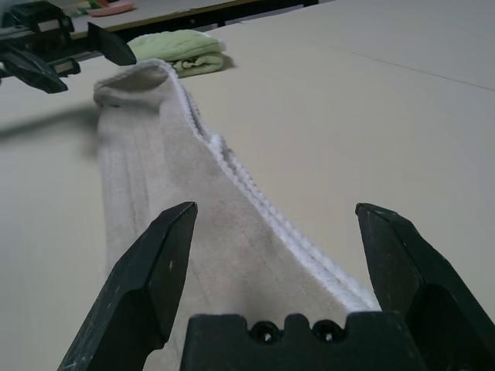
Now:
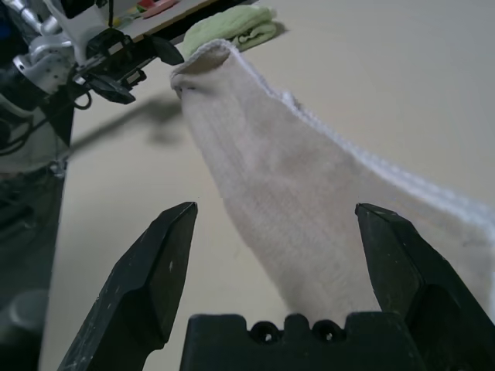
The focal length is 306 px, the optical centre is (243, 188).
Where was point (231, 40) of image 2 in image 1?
[174, 63]
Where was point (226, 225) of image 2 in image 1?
hidden
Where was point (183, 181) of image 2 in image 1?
[67, 225]
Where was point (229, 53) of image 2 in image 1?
[167, 77]
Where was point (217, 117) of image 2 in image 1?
[134, 147]
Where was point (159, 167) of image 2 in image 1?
[44, 199]
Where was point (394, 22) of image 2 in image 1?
[335, 85]
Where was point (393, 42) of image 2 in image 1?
[332, 105]
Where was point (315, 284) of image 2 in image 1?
out of view
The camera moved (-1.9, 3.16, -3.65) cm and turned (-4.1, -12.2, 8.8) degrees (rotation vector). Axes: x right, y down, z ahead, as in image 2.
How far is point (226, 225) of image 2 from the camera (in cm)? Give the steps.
In image 1: hidden, so can't triangulate
Depth: about 22.0 cm
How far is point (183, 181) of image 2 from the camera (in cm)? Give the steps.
In image 1: (67, 225)
Lens distortion: small
Corrected for the turn = (67, 225) rotated by (4.1, 12.2, -8.8) degrees = (151, 220)
Disparity in y = 220 - 181 = 39 px
Pixels from centre = 220 - 188 = 32 px
Depth = (focal length * move down - pixels from centre * move ahead) / disparity = (306 * 3.16 - 32 * (-3.65)) / 39 = (966.96 - (-116.8)) / 39 = 1083.76 / 39 = 27.8 cm
